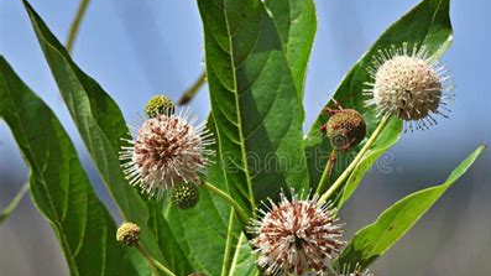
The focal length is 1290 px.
The physical width of the spiky flower ball at (167,152) comes out to 3.2 cm.
The real-world width of the round green bud at (345,129) is close to 1.5 cm.
The estimated width of the spherical flower head at (296,235) is 3.1 cm.
